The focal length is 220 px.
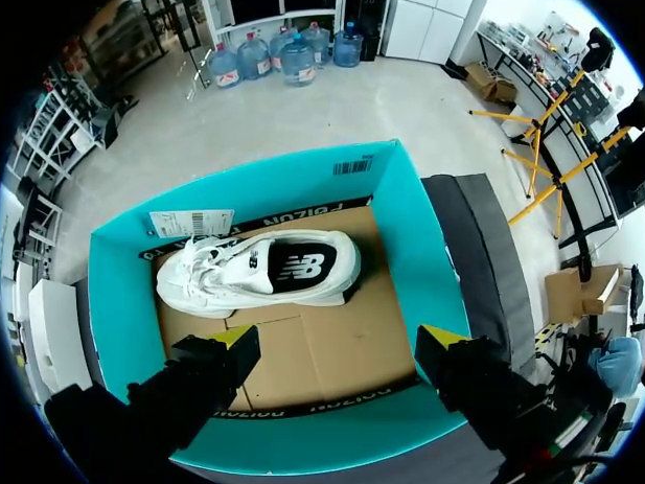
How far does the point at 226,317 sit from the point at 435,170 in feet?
4.662

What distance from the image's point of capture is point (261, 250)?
20.8cm

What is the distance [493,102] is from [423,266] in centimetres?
289.9

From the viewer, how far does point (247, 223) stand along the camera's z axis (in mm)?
291

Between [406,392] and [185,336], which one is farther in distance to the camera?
[185,336]

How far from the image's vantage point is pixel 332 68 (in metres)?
1.611

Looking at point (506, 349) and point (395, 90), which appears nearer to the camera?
point (506, 349)

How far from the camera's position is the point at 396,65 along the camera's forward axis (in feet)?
5.525

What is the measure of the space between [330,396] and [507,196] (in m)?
1.775

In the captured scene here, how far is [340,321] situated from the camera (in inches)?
11.24

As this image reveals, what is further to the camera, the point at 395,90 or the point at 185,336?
the point at 395,90

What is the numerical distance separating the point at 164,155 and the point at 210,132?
445 mm

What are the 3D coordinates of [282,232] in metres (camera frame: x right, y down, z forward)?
(-0.042, -0.010, 0.228)

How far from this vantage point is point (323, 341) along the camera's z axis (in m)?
0.278

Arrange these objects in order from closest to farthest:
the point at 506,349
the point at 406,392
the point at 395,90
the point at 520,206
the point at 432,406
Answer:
the point at 432,406
the point at 406,392
the point at 506,349
the point at 520,206
the point at 395,90

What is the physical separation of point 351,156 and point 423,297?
16.4cm

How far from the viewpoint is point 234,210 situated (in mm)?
250

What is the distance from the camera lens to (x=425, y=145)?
131.0cm

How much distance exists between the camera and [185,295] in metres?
0.226

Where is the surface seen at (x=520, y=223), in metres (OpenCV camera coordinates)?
(1.447, -0.154, 1.127)

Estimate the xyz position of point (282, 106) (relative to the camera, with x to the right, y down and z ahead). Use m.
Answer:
(-0.319, -1.033, 1.426)

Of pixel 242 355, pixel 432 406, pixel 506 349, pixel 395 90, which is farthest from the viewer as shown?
pixel 395 90

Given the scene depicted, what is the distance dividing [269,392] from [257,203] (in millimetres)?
261
